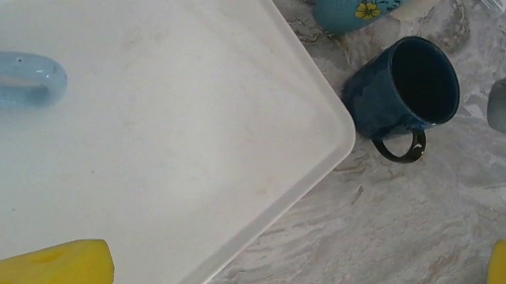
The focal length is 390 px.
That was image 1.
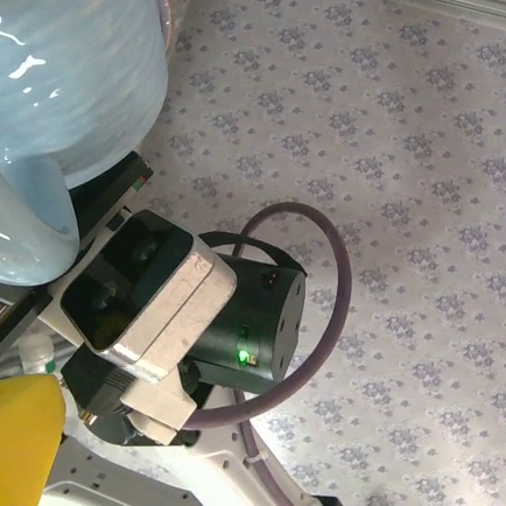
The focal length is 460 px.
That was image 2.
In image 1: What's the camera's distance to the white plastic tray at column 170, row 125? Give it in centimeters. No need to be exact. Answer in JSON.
{"answer_cm": 32}
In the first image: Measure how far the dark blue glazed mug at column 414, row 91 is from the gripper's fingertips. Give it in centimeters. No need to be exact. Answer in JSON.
{"answer_cm": 36}
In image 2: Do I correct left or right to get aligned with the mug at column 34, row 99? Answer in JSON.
{"answer": "left"}
